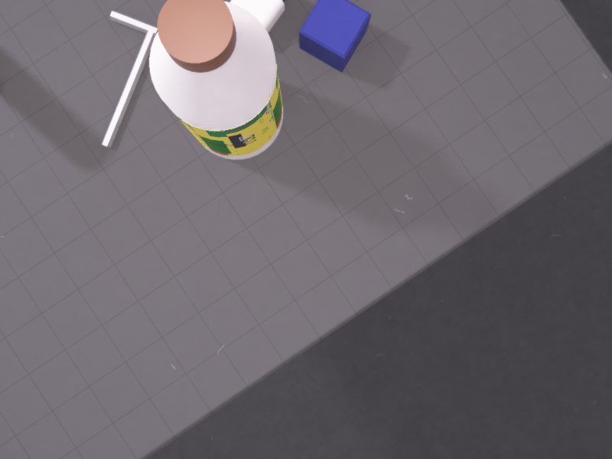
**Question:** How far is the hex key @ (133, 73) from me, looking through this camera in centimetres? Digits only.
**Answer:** 41.0

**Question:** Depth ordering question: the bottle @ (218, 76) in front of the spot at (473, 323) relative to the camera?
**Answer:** yes

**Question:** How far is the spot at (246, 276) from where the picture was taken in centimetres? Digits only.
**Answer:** 41.0

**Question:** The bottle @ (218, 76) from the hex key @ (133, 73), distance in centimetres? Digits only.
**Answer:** 15.1

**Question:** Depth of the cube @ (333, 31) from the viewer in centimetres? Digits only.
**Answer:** 38.5

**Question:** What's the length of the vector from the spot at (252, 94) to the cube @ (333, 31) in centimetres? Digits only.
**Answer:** 10.9

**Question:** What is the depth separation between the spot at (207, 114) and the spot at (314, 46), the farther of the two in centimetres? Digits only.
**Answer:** 9.6

